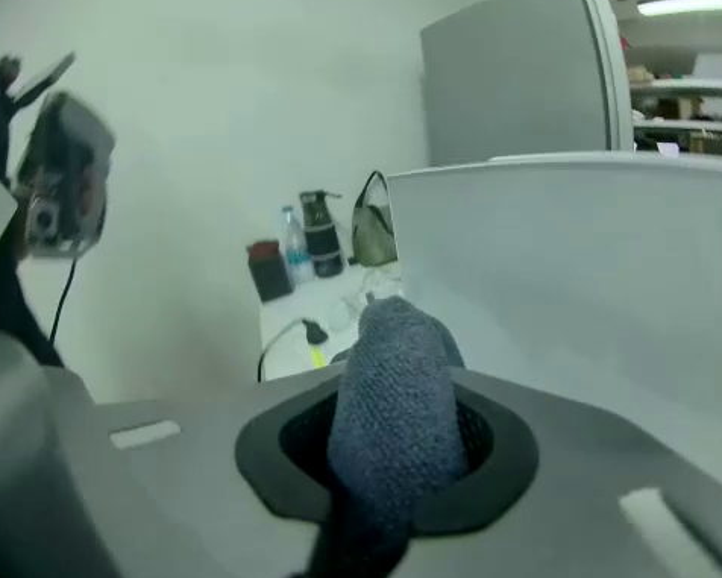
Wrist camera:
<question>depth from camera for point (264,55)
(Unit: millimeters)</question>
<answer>438 mm</answer>
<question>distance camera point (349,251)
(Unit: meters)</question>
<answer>0.757 m</answer>
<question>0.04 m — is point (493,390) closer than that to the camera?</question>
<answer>no</answer>
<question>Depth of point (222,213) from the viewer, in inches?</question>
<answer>22.9 in</answer>
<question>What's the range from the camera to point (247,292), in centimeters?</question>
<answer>68.0 cm</answer>
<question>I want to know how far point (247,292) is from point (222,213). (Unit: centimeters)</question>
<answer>23.9 cm</answer>
